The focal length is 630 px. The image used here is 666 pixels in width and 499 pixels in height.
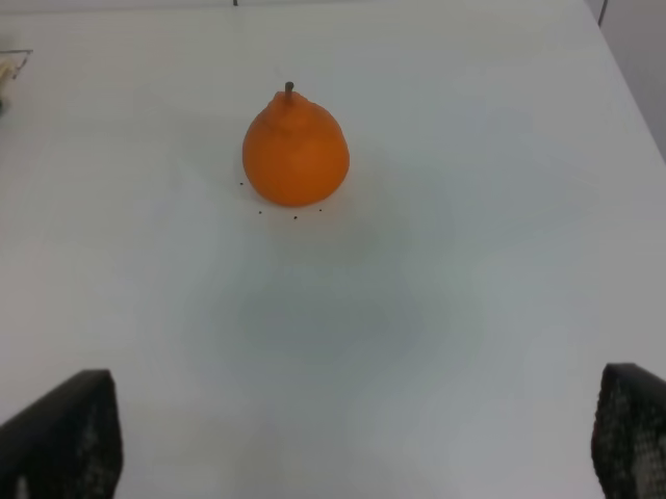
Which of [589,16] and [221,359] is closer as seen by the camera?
[221,359]

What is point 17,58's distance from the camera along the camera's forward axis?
2.147 ft

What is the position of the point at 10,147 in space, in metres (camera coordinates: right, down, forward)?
(-0.285, -0.091, 0.564)

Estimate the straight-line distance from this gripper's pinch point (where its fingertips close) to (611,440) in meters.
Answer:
0.052

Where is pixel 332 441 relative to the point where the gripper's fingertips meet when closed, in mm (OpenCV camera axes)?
(-4, 84, 260)

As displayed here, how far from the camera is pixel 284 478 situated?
1.200 ft

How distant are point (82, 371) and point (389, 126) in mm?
332

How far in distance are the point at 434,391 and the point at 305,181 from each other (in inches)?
6.82

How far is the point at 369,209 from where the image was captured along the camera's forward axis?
50.9 cm

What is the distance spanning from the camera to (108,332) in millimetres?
435

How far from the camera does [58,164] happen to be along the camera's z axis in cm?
54.8

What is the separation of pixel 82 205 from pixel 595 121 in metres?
0.452

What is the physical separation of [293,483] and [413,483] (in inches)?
2.68

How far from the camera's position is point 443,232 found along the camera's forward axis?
491 millimetres

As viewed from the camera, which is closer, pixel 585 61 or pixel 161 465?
pixel 161 465

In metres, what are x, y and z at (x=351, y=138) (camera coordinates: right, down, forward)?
(0.014, -0.101, 0.570)

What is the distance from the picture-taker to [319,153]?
0.458 m

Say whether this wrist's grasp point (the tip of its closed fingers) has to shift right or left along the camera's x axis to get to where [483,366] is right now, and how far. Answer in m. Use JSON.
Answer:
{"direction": "right", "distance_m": 0.093}

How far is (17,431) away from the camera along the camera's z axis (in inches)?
3.67

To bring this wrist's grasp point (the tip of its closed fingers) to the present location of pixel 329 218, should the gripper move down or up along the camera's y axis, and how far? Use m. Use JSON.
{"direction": "up", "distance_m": 0.055}

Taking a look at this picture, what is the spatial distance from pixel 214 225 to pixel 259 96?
0.568ft

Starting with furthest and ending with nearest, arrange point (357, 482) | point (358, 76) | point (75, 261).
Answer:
point (358, 76)
point (75, 261)
point (357, 482)

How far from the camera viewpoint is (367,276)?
463mm

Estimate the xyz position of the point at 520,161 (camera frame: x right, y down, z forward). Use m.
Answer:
(0.158, -0.076, 0.544)

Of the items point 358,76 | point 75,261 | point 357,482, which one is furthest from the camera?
point 358,76

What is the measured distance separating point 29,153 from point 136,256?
0.166 metres
